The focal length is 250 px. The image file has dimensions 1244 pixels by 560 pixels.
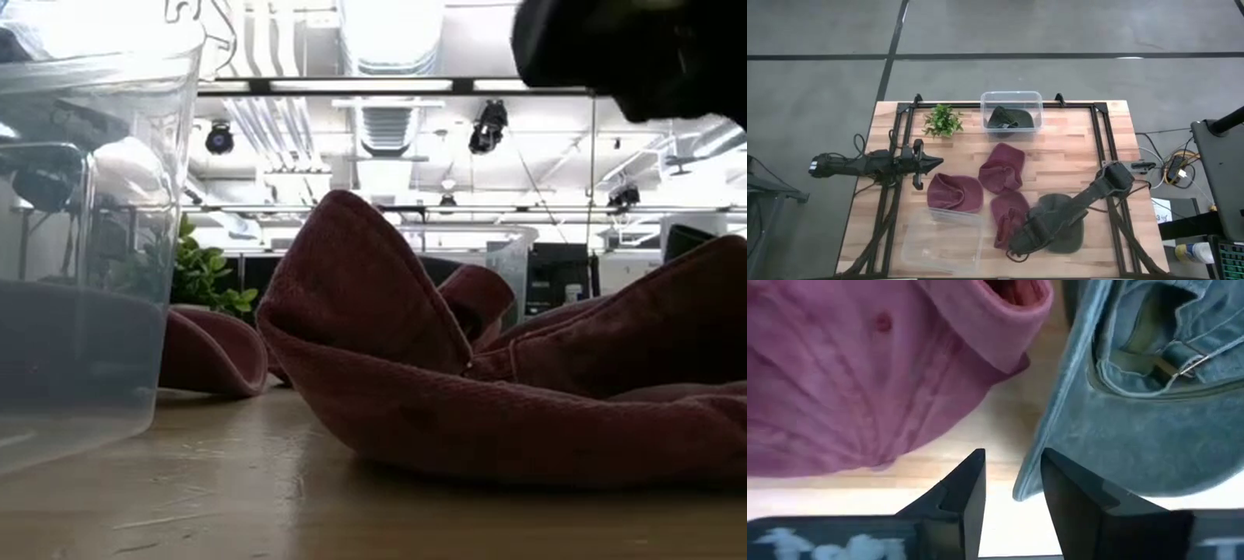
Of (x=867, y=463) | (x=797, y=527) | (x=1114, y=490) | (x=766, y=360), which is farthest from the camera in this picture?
(x=867, y=463)

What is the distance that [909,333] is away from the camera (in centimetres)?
12.7

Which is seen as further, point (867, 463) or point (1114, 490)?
point (867, 463)

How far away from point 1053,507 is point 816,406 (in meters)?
0.13

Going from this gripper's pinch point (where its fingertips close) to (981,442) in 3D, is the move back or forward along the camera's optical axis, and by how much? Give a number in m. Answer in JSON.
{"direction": "forward", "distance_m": 0.050}

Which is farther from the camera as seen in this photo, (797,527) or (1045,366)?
(1045,366)

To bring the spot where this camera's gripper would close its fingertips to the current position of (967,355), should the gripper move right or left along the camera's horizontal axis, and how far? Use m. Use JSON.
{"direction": "left", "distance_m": 0.025}

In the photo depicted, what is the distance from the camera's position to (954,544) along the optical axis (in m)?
0.05

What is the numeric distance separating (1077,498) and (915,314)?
110mm

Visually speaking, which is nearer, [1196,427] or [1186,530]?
[1186,530]

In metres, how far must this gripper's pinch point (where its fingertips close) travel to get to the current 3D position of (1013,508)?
0.09

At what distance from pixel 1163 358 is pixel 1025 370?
0.09m

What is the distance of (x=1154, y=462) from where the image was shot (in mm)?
168

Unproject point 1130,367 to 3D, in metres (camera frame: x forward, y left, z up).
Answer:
(0.154, -0.083, 0.033)

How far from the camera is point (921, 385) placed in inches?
5.47

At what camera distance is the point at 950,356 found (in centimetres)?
13.5

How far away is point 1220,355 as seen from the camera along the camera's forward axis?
152mm

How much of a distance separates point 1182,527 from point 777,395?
0.560 ft

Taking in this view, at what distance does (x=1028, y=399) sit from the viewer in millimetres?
152

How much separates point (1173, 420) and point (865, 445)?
19.6 centimetres

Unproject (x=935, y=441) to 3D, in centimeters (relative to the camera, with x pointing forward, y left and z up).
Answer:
(15.4, 3.6, -1.3)

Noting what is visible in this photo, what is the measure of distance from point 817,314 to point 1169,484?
8.93 inches

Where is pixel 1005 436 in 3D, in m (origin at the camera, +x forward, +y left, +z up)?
(0.161, -0.007, -0.010)

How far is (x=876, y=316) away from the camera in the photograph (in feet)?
0.40

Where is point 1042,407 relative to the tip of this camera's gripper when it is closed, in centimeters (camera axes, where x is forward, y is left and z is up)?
(4.6, -1.9, 2.6)

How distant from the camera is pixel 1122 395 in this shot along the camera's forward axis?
0.505 feet

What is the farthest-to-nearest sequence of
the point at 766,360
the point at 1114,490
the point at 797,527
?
the point at 766,360
the point at 1114,490
the point at 797,527
